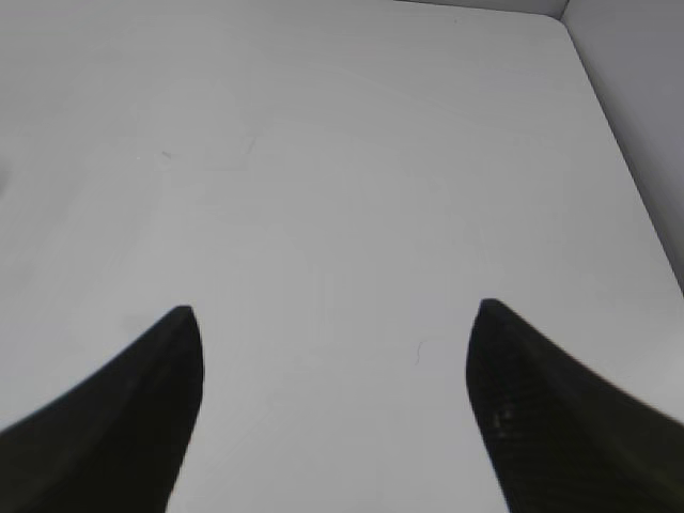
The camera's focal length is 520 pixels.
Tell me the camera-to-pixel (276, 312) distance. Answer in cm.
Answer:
35.5 centimetres
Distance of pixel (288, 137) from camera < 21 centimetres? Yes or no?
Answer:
no
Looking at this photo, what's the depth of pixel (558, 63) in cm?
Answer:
56.9 centimetres
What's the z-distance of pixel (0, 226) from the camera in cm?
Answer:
37.9 centimetres
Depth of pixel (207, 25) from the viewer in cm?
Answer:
55.3 centimetres
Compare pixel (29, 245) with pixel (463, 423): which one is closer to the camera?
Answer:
pixel (463, 423)
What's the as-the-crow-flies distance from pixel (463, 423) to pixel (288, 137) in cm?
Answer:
27.5 centimetres
